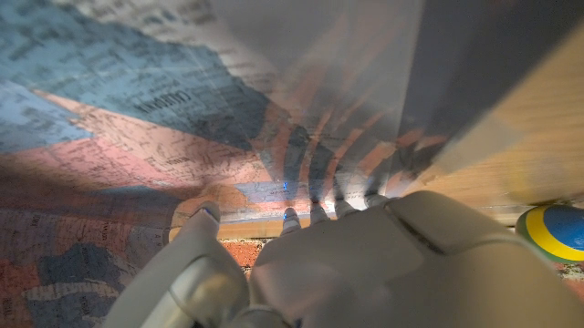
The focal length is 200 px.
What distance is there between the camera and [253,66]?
4.0 centimetres

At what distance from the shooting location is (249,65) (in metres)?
0.040

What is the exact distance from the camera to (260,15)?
0.032m

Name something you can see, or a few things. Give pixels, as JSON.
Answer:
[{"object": "maraca", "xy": [552, 230]}]

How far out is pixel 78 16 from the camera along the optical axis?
0.031 meters

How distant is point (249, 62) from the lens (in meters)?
0.039
